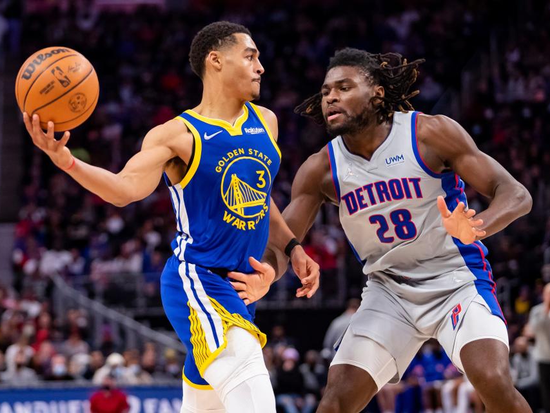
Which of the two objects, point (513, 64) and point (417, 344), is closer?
point (417, 344)

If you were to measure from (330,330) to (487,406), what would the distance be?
849 centimetres

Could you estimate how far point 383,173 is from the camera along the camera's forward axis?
571 centimetres

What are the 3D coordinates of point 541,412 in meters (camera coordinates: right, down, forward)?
(3.56, 2.75, 12.23)

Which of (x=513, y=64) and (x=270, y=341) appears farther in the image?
(x=513, y=64)

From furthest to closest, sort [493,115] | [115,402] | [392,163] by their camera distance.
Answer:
1. [493,115]
2. [115,402]
3. [392,163]

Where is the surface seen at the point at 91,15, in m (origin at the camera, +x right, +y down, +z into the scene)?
(-4.70, -4.89, 23.42)

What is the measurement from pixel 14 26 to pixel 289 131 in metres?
7.73

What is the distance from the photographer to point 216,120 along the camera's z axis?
5.17m

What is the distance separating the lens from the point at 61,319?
15.1 meters

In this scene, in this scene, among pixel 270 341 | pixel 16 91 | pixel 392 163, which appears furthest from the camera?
pixel 270 341

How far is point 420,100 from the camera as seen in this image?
21072mm

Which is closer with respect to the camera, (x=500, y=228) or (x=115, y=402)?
(x=500, y=228)

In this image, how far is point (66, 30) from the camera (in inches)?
899

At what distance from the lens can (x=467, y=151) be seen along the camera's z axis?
18.1 feet

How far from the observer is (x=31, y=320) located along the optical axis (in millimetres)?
14526

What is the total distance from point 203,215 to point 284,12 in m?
19.3

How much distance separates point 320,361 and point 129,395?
10.7 ft

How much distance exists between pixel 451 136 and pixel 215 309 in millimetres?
1811

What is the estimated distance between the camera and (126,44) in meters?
22.8

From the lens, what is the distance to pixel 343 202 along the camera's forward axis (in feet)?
19.2

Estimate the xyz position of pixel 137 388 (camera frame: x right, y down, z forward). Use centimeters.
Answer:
(-182, 240, 1211)

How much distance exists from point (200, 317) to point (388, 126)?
187 centimetres
